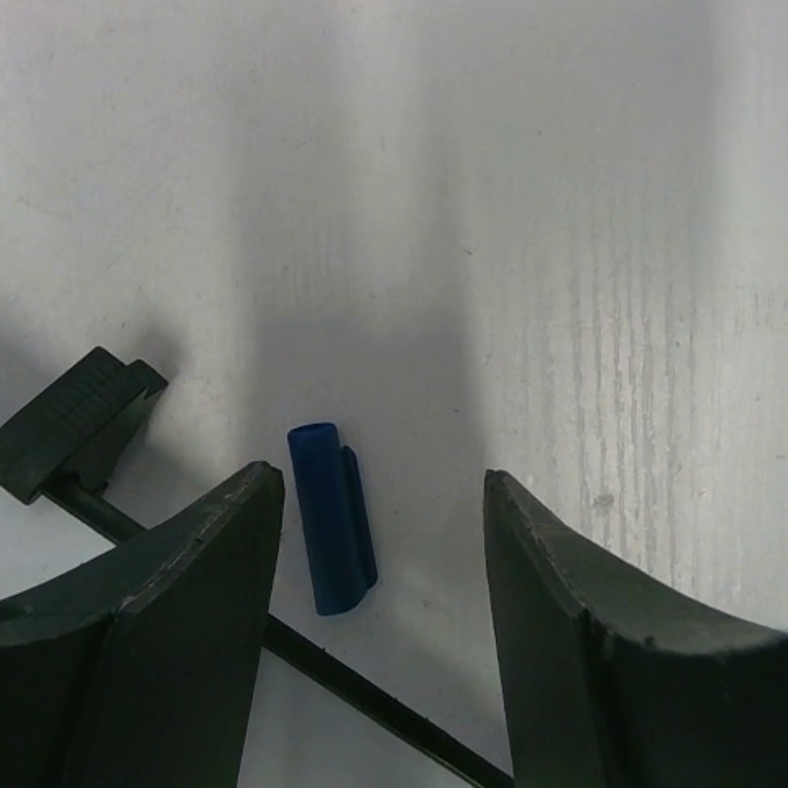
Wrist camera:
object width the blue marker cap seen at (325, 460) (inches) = 0.5
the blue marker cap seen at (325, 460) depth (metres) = 0.155
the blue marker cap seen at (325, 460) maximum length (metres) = 0.042
